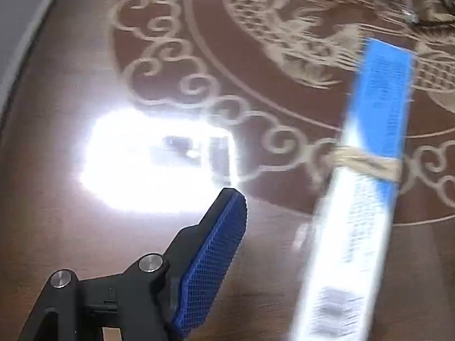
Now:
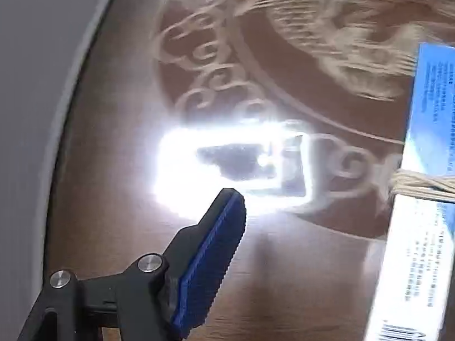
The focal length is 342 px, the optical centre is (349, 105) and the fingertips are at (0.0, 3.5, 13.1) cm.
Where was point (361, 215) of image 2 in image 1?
[289, 189]
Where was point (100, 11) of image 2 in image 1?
out of view
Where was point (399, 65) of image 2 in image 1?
[338, 59]
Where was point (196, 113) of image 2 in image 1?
[143, 80]
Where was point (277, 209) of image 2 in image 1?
[211, 176]
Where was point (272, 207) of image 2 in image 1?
[207, 175]
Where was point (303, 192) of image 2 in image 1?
[235, 163]
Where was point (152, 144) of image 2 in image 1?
[99, 106]
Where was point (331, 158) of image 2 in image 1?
[266, 134]
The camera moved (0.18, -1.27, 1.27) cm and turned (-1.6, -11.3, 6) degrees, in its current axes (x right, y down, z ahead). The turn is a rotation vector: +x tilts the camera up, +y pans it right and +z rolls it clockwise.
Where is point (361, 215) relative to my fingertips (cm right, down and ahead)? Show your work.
In image 1: (289, 189)
Lens distortion: small
With the camera's turn undone = (289, 189) rotated by (1.6, 11.3, -6) degrees = (366, 180)
Parallax in y = 180 − 215 = -35 px
Pixels from centre = 180 − 105 = 75 px
Depth = (focal length × move down − pixels from centre × move ahead) ÷ parallax = (342 × (-1.27) − 75 × 1.27) ÷ (-35) = (-434.34 − 95.25) ÷ (-35) = -529.59 ÷ (-35) = 15.1 cm
Right of the camera = (x − centre x) × depth ÷ focal length = (361 − 349) × 15.1 ÷ 342 = 0.5 cm
Down from the camera = (y − centre y) × depth ÷ focal length = (215 − 105) × 15.1 ÷ 342 = 4.9 cm
From the fingertips = (right, down, depth) − fingertips = (0.5, 4.9, 15.1) − (0.0, 3.5, 13.1) = (0.5, 1.4, 2.0) cm
Between the fingers? no
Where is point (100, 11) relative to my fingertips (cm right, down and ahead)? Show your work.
In image 1: out of view, so can't triangulate
Depth by eye ≈ 20.6 cm
Right of the camera ≈ -19.2 cm
Down from the camera ≈ -7.3 cm
From the fingertips = (right, down, depth) − fingertips = (-19.2, -7.3, 20.6) − (0.0, 3.5, 13.1) = (-19.2, -10.8, 7.5) cm
Between the fingers? no
